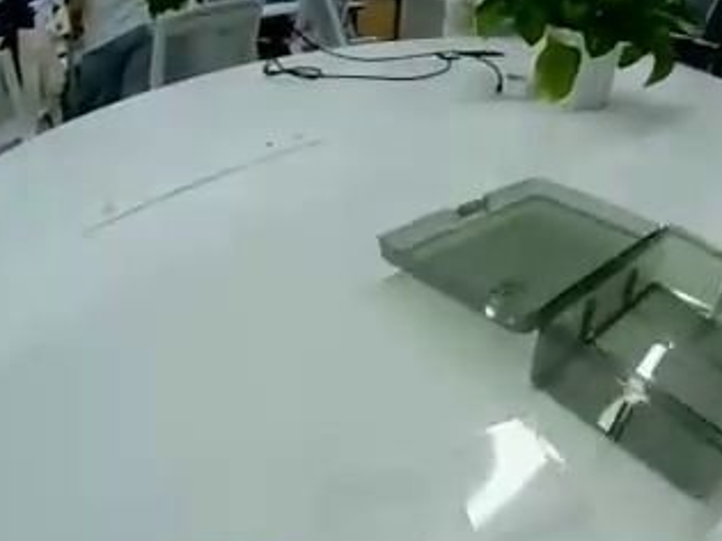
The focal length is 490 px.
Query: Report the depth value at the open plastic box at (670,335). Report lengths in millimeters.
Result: The camera is 254 millimeters from the open plastic box at (670,335).
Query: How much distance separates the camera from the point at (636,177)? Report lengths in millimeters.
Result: The depth is 463 millimeters.
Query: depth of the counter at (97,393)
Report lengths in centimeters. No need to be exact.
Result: Approximately 25 centimeters.
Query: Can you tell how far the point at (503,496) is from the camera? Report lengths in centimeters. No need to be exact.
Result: The depth is 18 centimeters.
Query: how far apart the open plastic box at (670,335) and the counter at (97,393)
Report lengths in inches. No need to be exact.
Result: The distance is about 14 inches.
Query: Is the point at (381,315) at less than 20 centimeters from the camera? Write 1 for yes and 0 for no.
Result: 0
